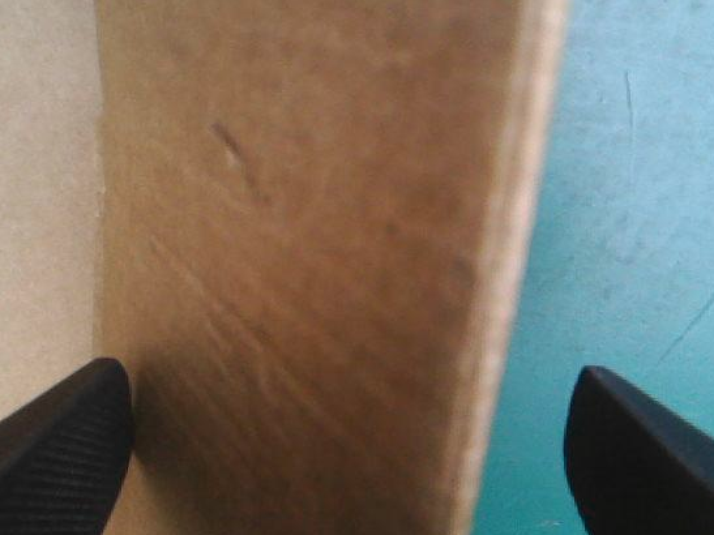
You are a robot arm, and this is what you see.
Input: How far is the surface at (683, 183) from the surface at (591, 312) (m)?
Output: 0.038 m
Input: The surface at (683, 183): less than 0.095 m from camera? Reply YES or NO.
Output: NO
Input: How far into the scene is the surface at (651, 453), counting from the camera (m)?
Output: 0.095 m
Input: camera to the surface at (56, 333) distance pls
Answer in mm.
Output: 175 mm
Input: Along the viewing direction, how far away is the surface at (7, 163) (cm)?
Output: 15.9 cm
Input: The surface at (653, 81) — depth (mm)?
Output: 147 mm
